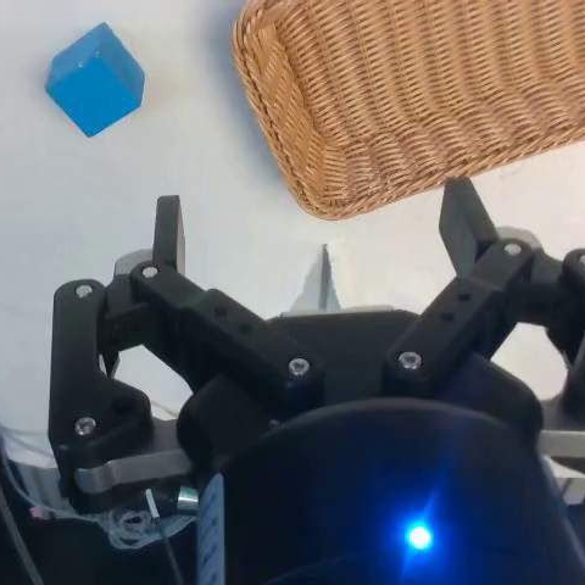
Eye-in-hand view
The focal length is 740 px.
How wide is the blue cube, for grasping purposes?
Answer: Around 6.7 cm.
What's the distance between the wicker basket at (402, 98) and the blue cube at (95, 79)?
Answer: Around 23.5 cm.
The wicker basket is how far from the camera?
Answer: Around 57.6 cm.
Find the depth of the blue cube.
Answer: Around 52.2 cm.
